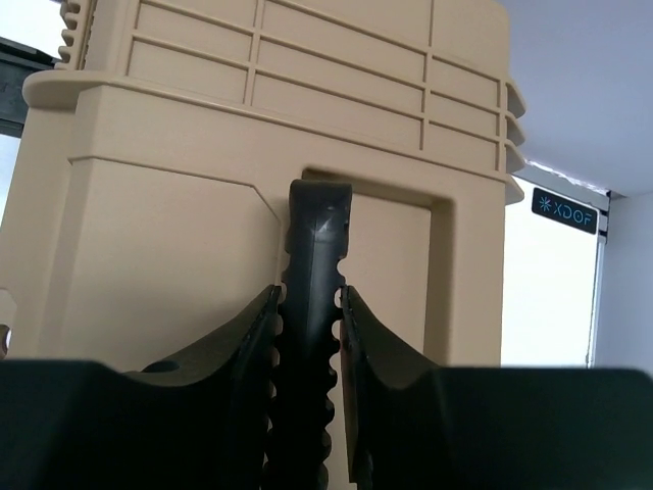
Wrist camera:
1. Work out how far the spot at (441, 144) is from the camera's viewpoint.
7.7 inches
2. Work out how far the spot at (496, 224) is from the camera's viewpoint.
8.1 inches
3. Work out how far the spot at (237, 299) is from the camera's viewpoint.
6.0 inches
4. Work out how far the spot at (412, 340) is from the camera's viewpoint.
7.7 inches
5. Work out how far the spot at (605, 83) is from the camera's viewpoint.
13.4 inches
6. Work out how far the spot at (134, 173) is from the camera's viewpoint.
5.7 inches
